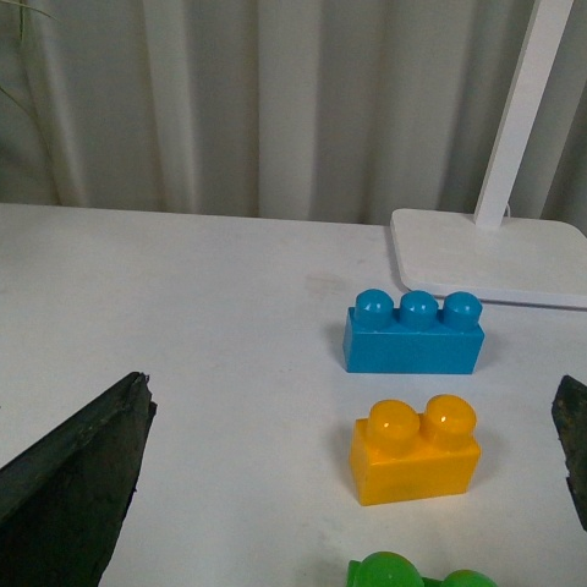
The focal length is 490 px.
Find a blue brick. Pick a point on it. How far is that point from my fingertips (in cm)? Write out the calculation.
Where the fingertips would meet: at (351, 389), depth ~ 10.2 cm
Blue brick: at (415, 336), depth ~ 34.8 cm
Forward = object depth - fingertip depth = 34.8 - 10.2 = 24.6 cm
Right of the fingertips ~ 7.1 cm
Down from the fingertips ~ 0.7 cm
Total distance = sqrt(forward**2 + right**2 + down**2) = sqrt(24.6**2 + 7.1**2 + 0.7**2) = 25.6 cm
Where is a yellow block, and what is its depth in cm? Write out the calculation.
Location: (409, 455)
Opposite edges: (350, 455), (475, 440)
Size in pixels = sqrt((475 - 350)**2 + (455 - 440)**2) = 126 px
Physical size ~ 6.9 cm
Distance = focal length * physical size / size in pixels = 490 * 6.9 / 126 = 26.8 cm
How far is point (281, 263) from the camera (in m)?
0.503
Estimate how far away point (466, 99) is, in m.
0.573
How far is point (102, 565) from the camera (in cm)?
8.3
